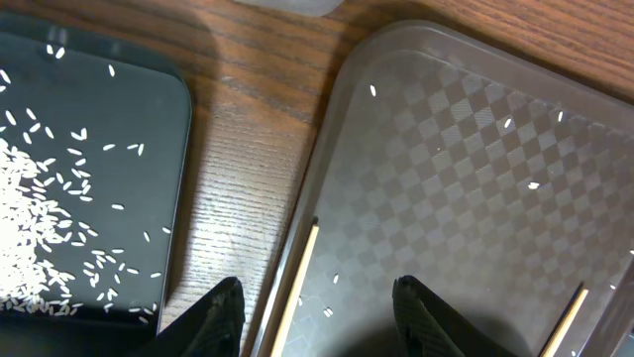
Counting only the direction the gripper points, the chopstick at x=295, y=289 is ahead of the jaw tips by 9.7 cm.
Compared with the fingertips, the chopstick at x=295, y=289 sits off to the side by 1.6 cm left.
